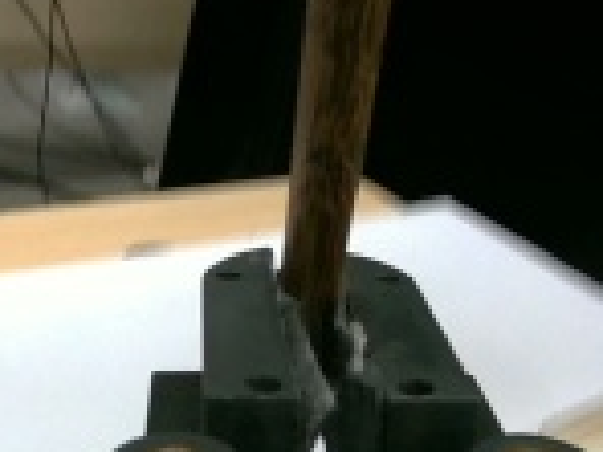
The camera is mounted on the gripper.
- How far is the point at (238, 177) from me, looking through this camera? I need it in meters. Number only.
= 1.49
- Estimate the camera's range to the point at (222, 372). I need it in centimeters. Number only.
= 8
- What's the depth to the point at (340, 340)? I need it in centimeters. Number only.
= 10
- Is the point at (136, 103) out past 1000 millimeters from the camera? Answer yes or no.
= yes
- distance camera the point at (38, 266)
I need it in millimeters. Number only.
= 466
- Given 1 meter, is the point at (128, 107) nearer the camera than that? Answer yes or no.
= no
